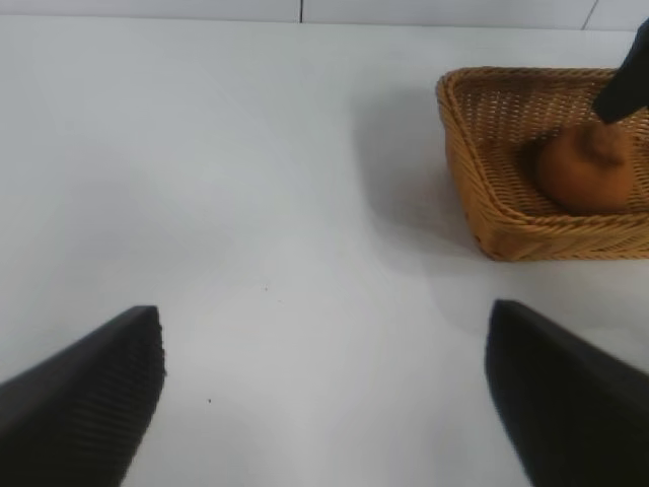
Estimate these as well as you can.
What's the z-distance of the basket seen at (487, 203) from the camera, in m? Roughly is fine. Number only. 0.38
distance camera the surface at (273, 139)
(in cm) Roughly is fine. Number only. 50
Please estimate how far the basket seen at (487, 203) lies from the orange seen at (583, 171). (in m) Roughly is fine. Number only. 0.12
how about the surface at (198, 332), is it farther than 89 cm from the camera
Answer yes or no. no
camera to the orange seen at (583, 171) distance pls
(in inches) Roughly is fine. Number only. 18
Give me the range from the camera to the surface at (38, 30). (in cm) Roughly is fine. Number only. 59
